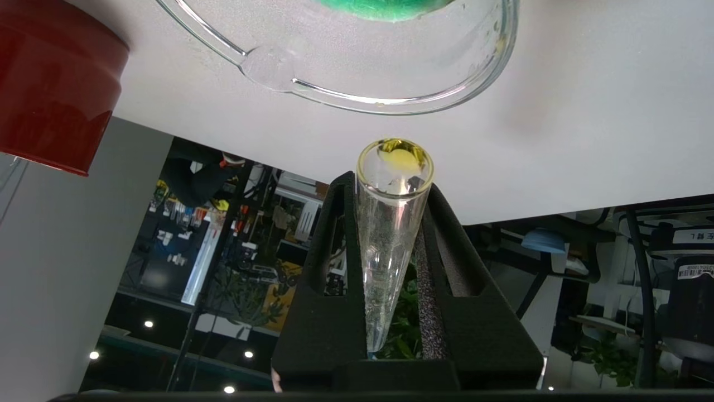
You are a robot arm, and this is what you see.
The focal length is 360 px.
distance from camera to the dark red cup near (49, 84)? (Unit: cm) The dark red cup near (49, 84) sits about 19.4 centimeters away.
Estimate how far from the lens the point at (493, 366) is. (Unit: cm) Depth: 6.6 centimeters.
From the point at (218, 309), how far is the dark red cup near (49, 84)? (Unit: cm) Estimated: 324.1 centimeters.
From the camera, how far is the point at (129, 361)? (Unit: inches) Its depth is about 126.7 inches.
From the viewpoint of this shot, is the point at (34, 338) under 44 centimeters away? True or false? false
